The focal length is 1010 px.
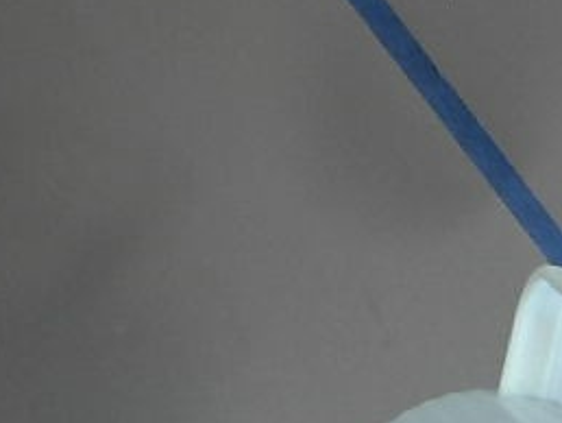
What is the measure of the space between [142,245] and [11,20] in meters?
0.085

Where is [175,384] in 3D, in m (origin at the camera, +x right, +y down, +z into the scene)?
(-0.036, 0.060, 0.349)

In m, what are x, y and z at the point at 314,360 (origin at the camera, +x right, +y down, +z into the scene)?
(0.012, 0.052, 0.350)

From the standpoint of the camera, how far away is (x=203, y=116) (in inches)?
13.31

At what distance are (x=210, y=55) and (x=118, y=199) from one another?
0.187 ft

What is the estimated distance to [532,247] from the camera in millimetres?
348

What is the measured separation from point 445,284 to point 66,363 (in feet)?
0.435

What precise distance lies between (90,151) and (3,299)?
59 mm

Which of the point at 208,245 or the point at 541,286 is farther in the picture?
the point at 208,245

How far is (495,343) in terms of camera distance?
0.352m

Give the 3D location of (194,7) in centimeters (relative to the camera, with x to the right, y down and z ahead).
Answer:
(-2.8, -6.7, 33.3)

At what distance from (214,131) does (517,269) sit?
0.114 metres

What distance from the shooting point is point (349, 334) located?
35.0 centimetres

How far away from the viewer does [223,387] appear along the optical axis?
35.0cm

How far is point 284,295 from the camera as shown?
1.138ft

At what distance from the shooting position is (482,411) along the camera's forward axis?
0.194 m

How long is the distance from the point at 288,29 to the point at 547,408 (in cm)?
16.9

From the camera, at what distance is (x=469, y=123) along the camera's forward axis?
1.121ft

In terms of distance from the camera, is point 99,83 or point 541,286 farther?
point 99,83

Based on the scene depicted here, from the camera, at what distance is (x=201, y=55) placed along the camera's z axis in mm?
335
